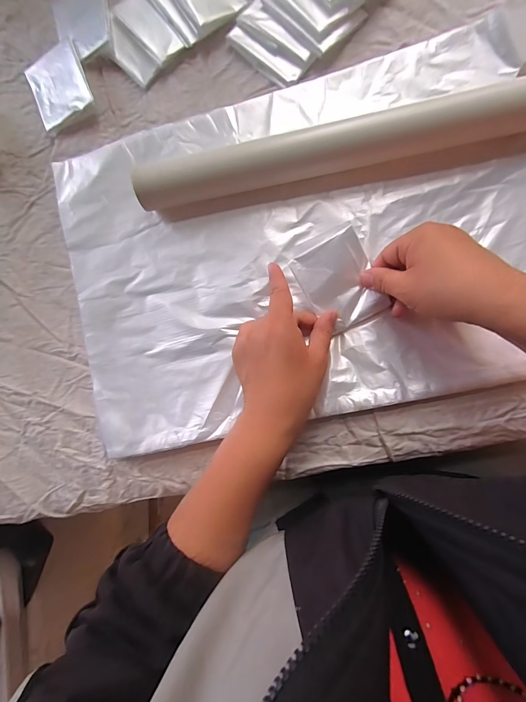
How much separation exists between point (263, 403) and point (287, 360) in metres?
0.04

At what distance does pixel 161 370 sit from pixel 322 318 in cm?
16.4

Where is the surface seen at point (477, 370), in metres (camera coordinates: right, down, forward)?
(0.183, 0.016, 0.290)

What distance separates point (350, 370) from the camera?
306mm

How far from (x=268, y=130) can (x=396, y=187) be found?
133mm

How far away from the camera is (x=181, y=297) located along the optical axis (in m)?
0.34

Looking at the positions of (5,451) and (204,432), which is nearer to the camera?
(204,432)

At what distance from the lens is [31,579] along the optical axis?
51.3cm

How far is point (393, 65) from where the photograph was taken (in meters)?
0.31

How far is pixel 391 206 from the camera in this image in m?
0.31

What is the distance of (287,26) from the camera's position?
0.33 meters

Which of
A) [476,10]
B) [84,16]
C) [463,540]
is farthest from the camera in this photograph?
[84,16]

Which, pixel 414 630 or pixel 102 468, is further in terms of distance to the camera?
pixel 102 468

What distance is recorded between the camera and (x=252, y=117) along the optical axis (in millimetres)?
326

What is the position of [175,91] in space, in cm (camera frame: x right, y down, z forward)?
(-9.1, -27.2, 35.5)

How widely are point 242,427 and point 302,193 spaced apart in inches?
8.87

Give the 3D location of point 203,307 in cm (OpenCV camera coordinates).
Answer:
(-5.8, -4.2, 32.9)

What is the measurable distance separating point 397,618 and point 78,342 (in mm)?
356

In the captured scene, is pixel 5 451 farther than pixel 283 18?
Yes

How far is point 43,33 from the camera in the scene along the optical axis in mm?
375

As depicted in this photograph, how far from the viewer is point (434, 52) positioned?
30.3 centimetres

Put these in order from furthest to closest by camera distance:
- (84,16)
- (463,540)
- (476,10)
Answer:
(84,16)
(476,10)
(463,540)

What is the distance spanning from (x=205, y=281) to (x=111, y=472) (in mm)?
218
